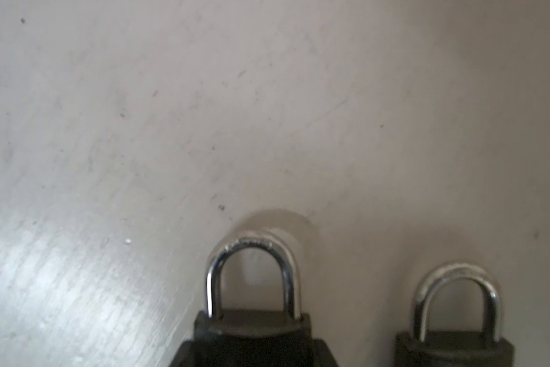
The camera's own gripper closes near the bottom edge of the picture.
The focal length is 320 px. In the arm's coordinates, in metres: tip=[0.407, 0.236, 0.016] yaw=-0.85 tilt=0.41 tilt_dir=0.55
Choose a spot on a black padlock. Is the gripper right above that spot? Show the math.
Black padlock: at (254, 351)
Spot straight below the gripper: (251, 358)
Error right in the picture ≈ 0.000 m
Error up in the picture ≈ 0.009 m
Picture right, in the arm's axes = (cos(yaw), sin(yaw)) = (cos(-0.85), sin(-0.85)) = (0.660, -0.751)
Picture up, in the arm's axes = (-sin(yaw), cos(yaw)) = (0.751, 0.660)
Move = error right × picture right + error up × picture up = 0.000 × (0.660, -0.751) + 0.009 × (0.751, 0.660) = (0.007, 0.006) m
Target = tip + move = (0.407, 0.236) + (0.007, 0.006) = (0.414, 0.242) m
Length of the move = √(0.007² + 0.006²) = 0.009 m
Lined up (within 0.02 m)? 0.009 < 0.02, so yes
